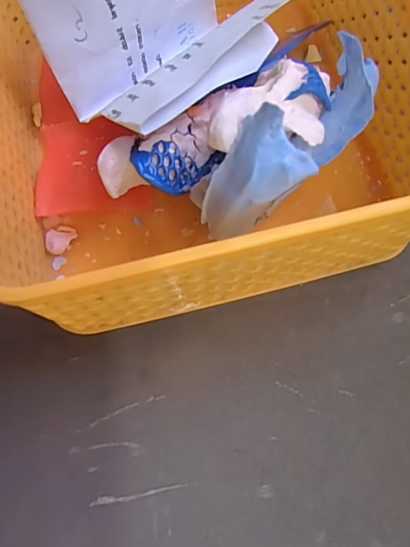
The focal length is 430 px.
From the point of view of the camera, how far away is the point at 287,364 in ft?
0.483

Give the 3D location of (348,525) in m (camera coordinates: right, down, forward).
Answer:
(0.041, 0.068, 0.137)

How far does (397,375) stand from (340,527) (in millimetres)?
46

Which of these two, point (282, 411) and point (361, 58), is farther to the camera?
point (282, 411)

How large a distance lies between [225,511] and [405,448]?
57 millimetres

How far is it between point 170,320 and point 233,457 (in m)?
0.044

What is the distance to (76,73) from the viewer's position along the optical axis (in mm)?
136

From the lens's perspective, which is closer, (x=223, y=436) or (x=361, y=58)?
(x=361, y=58)

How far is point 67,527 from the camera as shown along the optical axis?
137 mm

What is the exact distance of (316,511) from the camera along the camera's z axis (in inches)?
5.44

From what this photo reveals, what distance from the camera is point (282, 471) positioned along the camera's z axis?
140mm

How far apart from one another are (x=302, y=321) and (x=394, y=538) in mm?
62

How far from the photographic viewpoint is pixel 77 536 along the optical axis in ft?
0.447

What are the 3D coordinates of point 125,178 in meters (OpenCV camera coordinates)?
(-0.024, -0.031, 0.127)

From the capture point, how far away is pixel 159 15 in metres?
0.137

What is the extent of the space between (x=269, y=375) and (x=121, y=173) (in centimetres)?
8.0

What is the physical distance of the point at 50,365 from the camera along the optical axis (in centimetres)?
14.7

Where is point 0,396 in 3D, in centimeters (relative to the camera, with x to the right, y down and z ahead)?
(-6.5, 3.6, 14.5)

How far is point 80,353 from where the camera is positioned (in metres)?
0.147
